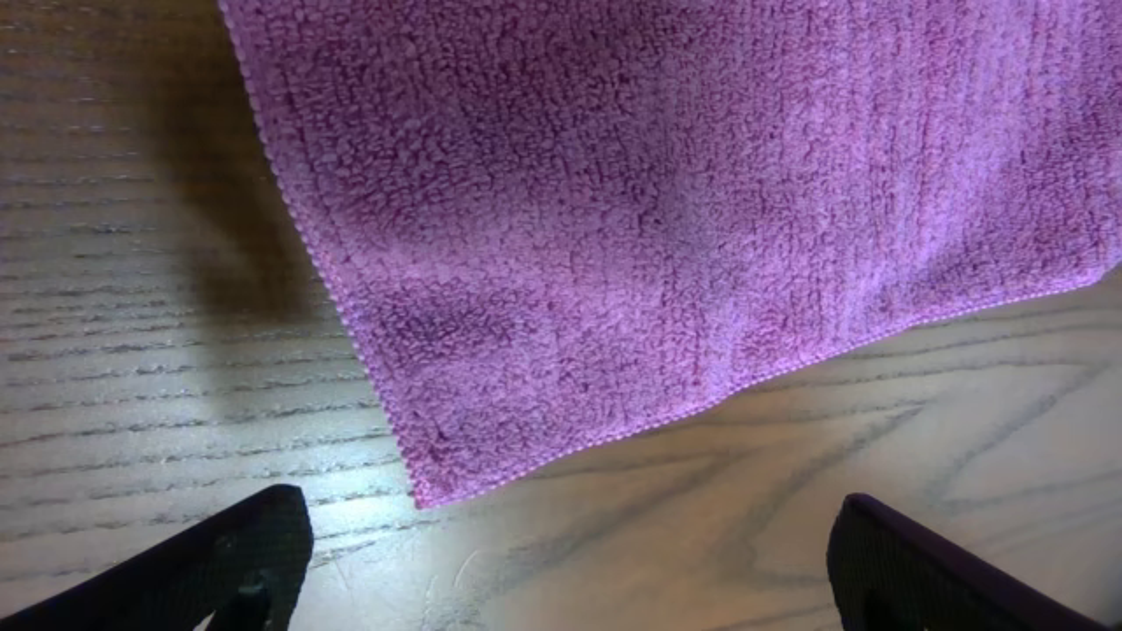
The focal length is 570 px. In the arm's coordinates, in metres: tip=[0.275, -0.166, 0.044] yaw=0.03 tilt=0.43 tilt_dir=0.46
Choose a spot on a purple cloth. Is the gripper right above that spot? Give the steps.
Purple cloth: at (637, 198)
Spot straight below the gripper: (483, 400)
Error right in the picture: about 0.038 m
Error up in the picture: about 0.048 m
Picture right, in the arm's axes = (cos(yaw), sin(yaw)) = (cos(0.03), sin(0.03)) = (1.000, 0.030)
Picture up, in the arm's axes = (-sin(yaw), cos(yaw)) = (-0.030, 1.000)
Move = error right * picture right + error up * picture up = 0.038 * (1.000, 0.030) + 0.048 * (-0.030, 1.000) = (0.037, 0.049) m
New position = tip + move = (0.275, -0.166) + (0.037, 0.049) = (0.312, -0.117) m
Length of the move = sqrt(0.037^2 + 0.049^2) = 0.061 m
Lined up (within 0.02 m)? 0.061 >= 0.02, so no
